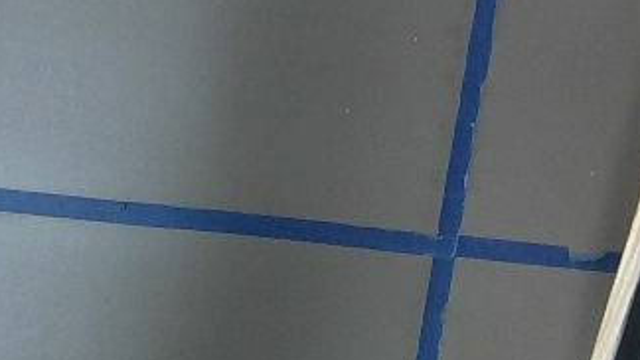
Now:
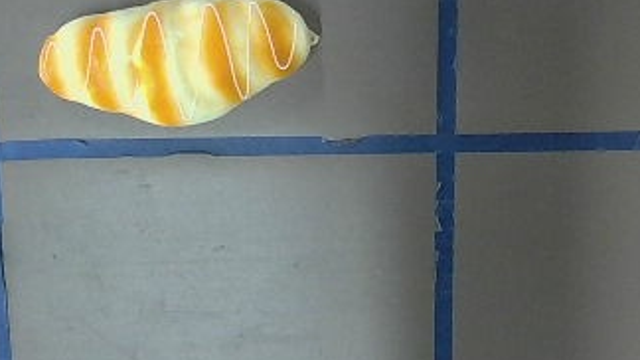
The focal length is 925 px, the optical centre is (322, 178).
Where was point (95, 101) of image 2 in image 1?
out of view
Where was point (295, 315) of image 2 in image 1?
out of view
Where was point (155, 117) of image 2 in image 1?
out of view
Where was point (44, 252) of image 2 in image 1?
out of view
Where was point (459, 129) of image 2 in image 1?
out of view
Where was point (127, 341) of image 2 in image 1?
out of view
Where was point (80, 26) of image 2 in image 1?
out of view
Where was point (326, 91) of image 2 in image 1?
out of view
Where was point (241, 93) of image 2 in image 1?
out of view
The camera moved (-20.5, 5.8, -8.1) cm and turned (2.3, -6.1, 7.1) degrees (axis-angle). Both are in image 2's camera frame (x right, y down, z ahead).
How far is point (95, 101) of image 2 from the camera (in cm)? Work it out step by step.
Same point in image 1: out of view, so can't triangulate
Depth ≈ 45.7 cm
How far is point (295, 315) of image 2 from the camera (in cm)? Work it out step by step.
Same point in image 1: out of view, so can't triangulate
Depth ≈ 50.1 cm
